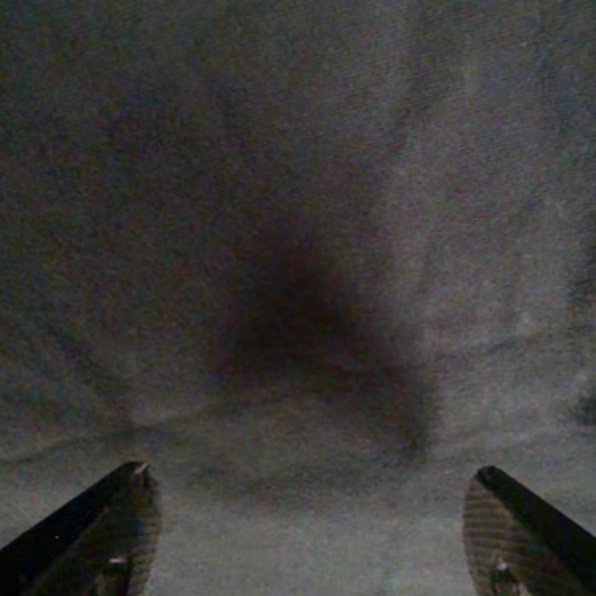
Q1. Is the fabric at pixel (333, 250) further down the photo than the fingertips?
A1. no

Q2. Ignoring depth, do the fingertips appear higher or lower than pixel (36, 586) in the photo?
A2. higher

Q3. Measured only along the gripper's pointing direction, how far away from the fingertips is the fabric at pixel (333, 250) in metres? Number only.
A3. 0.022

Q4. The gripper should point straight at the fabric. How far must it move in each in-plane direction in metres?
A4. right by 0.004 and up by 0.037

